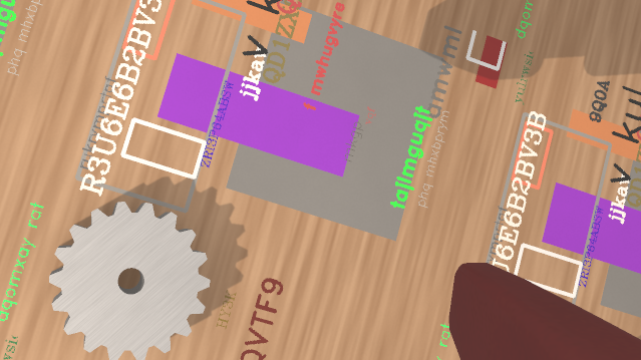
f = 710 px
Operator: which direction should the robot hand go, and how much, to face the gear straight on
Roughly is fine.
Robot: 26 millimeters to the left and 75 millimeters down
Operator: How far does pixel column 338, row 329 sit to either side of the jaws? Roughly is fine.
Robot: 49 millimeters to the right
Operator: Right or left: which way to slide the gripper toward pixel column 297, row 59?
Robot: Right
